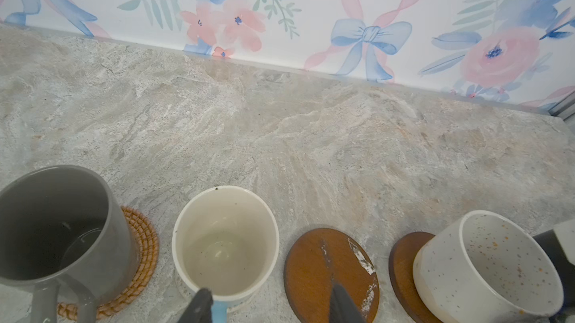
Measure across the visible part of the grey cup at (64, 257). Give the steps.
True size ≈ 12.0 cm
Endpoints: (13, 181), (97, 307)
Apparent size = √((97 - 13)² + (307 - 181)²) = 151 px
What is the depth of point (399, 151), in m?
0.444
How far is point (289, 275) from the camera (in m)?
0.297
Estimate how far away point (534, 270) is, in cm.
25.7
